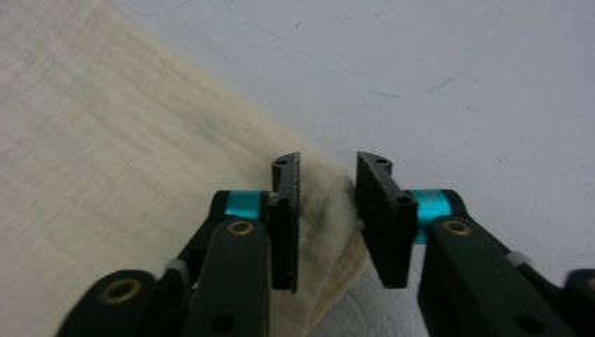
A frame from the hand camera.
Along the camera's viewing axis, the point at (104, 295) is 5.2 centimetres out.
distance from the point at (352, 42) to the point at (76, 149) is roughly 12.9 centimetres
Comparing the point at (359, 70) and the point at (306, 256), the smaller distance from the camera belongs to the point at (306, 256).
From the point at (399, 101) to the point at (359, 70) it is 2.3 centimetres.
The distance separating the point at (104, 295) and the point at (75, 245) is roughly 7.0 centimetres.
